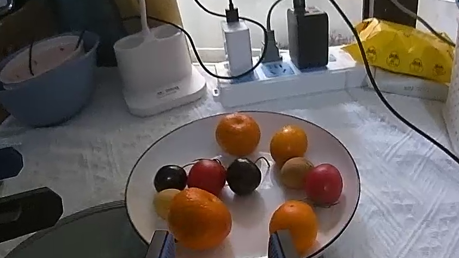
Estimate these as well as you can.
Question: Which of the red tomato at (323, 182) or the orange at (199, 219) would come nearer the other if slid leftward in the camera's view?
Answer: the red tomato

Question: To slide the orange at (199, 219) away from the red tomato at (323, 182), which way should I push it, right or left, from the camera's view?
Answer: left

